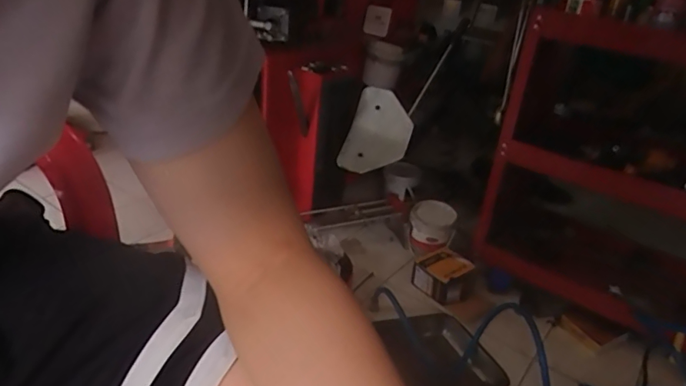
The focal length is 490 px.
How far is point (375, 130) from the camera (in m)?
1.262
